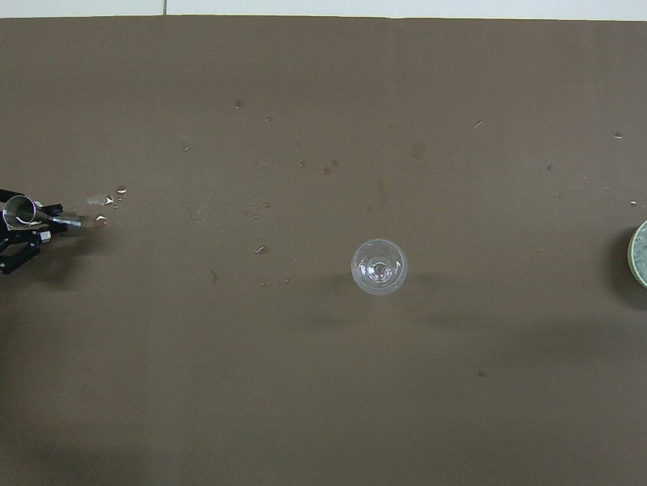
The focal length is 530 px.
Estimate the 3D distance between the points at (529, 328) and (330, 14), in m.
0.621
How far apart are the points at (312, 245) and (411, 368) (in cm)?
25.3
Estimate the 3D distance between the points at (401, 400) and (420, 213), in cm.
30.0
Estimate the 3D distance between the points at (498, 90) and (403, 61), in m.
0.168
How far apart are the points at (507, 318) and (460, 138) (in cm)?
30.6
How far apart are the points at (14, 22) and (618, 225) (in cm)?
107.7
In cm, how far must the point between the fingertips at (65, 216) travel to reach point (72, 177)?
8.5
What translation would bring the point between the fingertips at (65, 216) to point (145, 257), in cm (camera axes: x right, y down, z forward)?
11.4, 6.5, 2.6
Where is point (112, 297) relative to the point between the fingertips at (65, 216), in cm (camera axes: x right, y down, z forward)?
6.4, 12.8, 1.9
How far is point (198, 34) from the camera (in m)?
0.892
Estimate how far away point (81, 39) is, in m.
0.895
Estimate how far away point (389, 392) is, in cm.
83.4
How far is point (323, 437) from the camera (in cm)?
82.1
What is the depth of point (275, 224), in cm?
86.2
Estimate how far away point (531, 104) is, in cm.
88.2
